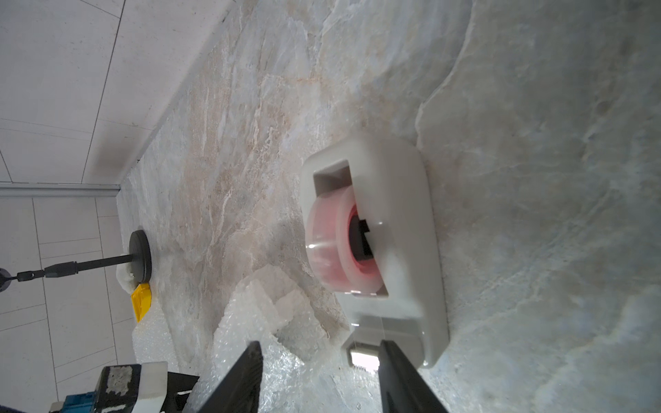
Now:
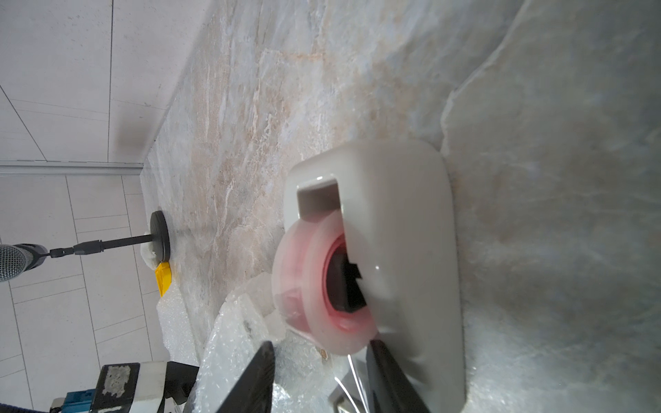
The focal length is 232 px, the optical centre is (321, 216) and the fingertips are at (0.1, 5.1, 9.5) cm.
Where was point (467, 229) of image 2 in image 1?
[439, 201]
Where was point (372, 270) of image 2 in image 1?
[380, 225]
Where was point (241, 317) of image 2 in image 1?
[253, 299]
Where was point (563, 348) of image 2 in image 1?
[511, 276]
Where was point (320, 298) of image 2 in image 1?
[348, 252]
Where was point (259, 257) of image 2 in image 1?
[258, 257]
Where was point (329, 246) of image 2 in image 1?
[349, 213]
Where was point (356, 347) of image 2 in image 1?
[375, 287]
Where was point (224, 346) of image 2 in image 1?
[239, 326]
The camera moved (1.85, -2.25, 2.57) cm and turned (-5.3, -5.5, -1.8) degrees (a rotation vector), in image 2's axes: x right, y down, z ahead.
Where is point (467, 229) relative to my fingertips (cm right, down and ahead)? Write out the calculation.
In image 1: (439, 201)
Lens distortion: small
Without the rotation = (439, 201) rotated by (5.3, 5.5, 1.8) degrees = (471, 182)
Disparity in y = 182 - 229 = -47 px
Pixels from centre = 182 - 216 = -34 px
Depth = (focal length * move down - pixels from centre * move ahead) / disparity = (232 * (-2.25) - (-34) * 2.57) / (-47) = (-522 - (-87.38)) / (-47) = -434.62 / (-47) = 9.2 cm
Right of the camera = (x - centre x) * depth / focal length = (467 - 321) * 9.2 / 232 = 5.8 cm
Down from the camera = (y - centre y) * depth / focal length = (229 - 216) * 9.2 / 232 = 0.5 cm
Offset = (right, down, depth) - fingertips = (5.8, 0.5, 9.2) - (0.1, 5.1, 9.5) = (5.7, -4.6, -0.3) cm
Between the fingers? no
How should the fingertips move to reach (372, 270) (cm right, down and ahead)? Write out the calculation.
In image 1: (380, 225)
Lens distortion: small
Without the rotation = (380, 225) rotated by (5.3, 5.5, 1.8) degrees = (404, 206)
Disparity in y = 206 - 270 = -64 px
Pixels from centre = 206 - 216 = -10 px
Depth = (focal length * move down - pixels from centre * move ahead) / disparity = (232 * (-2.25) - (-10) * 2.57) / (-64) = (-522 - (-25.7)) / (-64) = -496.3 / (-64) = 7.8 cm
Right of the camera = (x - centre x) * depth / focal length = (372 - 321) * 7.8 / 232 = 1.7 cm
Down from the camera = (y - centre y) * depth / focal length = (270 - 216) * 7.8 / 232 = 1.8 cm
Offset = (right, down, depth) - fingertips = (1.7, 1.8, 7.8) - (0.1, 5.1, 9.5) = (1.6, -3.3, -1.7) cm
Between the fingers? no
